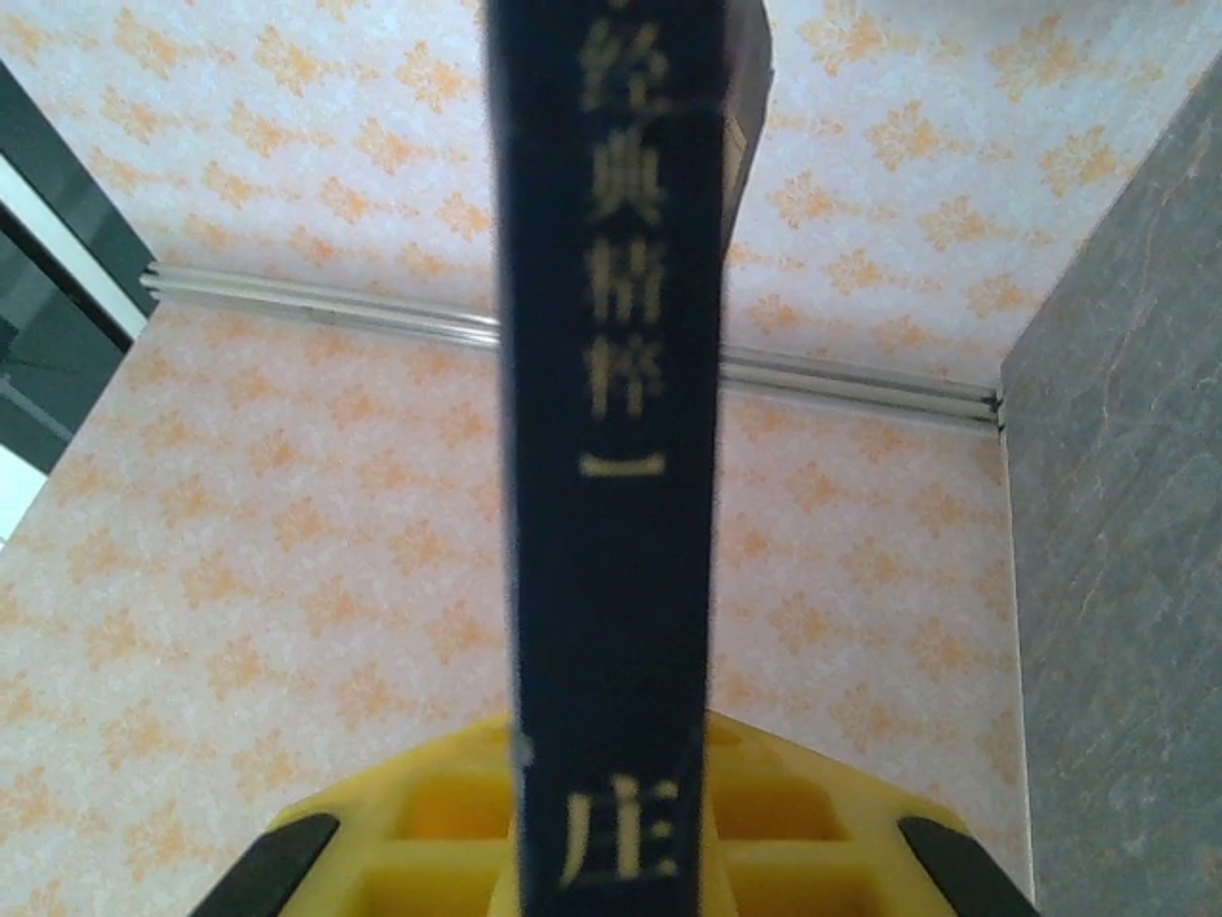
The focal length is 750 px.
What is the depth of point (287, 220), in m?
0.77
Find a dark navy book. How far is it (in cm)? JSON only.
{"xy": [608, 86], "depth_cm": 3.9}
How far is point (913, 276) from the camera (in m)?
0.66
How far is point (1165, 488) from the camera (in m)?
0.43
